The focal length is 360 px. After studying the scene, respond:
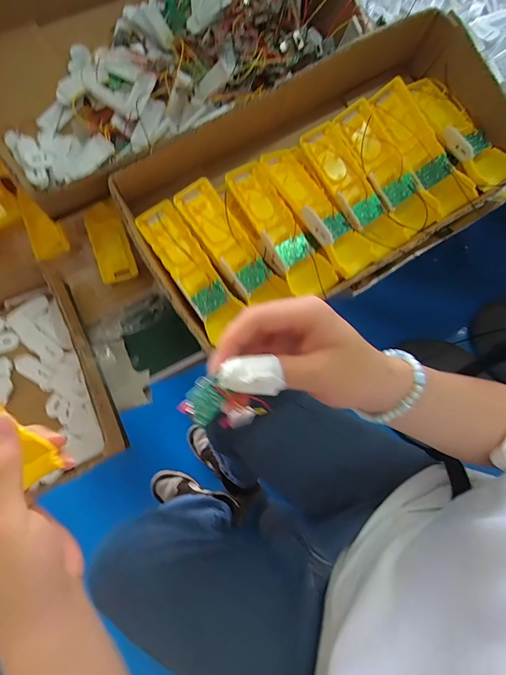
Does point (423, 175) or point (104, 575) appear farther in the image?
point (104, 575)

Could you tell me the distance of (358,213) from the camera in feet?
1.25

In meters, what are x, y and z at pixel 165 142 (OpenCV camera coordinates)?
(-0.086, -0.192, 0.348)

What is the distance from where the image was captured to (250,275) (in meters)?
0.37

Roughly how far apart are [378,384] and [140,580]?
18.32 inches

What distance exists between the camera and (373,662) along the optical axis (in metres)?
0.30

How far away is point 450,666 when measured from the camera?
253mm

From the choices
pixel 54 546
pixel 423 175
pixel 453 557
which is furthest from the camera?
pixel 423 175

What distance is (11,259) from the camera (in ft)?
1.49

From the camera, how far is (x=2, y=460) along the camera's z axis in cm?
18.7

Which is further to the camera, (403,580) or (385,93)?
(385,93)

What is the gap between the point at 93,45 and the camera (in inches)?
16.17

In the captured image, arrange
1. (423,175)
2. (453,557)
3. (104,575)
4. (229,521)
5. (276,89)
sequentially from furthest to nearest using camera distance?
(229,521) > (104,575) > (423,175) > (276,89) > (453,557)

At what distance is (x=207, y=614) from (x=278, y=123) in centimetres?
65.1

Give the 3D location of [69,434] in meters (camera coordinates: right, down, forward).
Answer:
(-0.193, 0.101, 0.376)

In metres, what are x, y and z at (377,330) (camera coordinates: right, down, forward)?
(0.522, -0.033, 1.493)

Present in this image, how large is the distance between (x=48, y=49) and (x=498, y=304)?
1428mm

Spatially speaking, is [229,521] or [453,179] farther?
[229,521]

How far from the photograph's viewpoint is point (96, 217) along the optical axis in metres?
0.42

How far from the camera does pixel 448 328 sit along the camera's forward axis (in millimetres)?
1425

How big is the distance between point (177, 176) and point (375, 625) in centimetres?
50.5

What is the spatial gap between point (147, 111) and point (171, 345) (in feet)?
0.85

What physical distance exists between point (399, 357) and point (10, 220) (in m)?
0.48
